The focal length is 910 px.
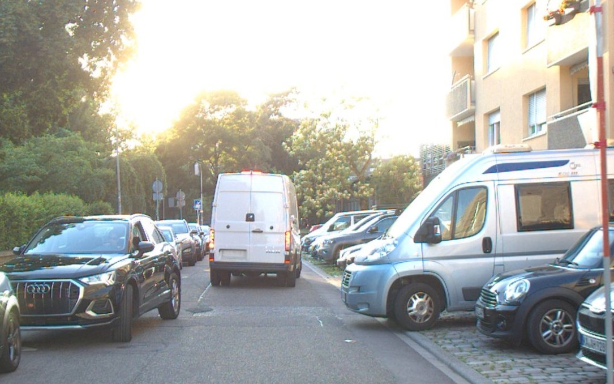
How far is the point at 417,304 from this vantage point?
512 inches

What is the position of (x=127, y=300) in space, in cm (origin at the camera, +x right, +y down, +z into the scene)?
(-226, 130, 1137)

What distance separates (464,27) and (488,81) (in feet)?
11.6

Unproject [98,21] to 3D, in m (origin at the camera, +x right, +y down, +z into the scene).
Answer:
(-5.36, -4.16, 23.41)

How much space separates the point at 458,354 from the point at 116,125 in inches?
2791

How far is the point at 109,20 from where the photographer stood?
2495 centimetres

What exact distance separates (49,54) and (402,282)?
35.4 feet

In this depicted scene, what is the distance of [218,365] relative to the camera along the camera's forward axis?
9.29 m

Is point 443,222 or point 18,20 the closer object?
point 443,222

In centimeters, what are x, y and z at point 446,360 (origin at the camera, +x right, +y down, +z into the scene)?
(154, 178, 1012)

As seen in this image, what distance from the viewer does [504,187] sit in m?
13.3

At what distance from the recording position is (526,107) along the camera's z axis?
3100 centimetres

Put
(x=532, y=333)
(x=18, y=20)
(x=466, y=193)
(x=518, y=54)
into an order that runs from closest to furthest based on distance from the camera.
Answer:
1. (x=532, y=333)
2. (x=466, y=193)
3. (x=18, y=20)
4. (x=518, y=54)

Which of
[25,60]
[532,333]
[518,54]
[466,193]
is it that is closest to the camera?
[532,333]

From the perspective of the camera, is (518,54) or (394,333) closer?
(394,333)

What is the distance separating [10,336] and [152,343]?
2342 mm

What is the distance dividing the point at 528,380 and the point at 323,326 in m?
4.73

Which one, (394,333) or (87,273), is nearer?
(87,273)

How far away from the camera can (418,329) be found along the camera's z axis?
12614 millimetres

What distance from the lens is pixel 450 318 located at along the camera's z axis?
45.6 feet

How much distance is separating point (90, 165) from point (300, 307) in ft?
112

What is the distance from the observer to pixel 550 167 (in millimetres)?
13338

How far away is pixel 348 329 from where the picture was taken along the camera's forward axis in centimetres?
1277
